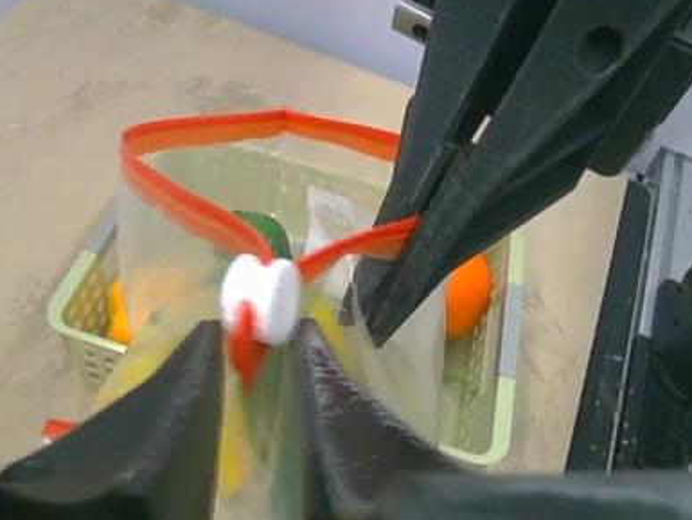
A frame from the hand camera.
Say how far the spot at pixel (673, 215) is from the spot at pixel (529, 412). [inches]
The distance is about 11.9 in.

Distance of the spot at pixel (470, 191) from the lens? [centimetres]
I'd say 15.0 cm.

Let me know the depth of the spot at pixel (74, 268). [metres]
Estimated at 0.451 m.

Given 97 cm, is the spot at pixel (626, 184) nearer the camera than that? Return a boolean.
true

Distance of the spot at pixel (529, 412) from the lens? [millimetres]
Depth: 546 mm.

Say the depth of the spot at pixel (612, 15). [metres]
It's 0.131 m away.

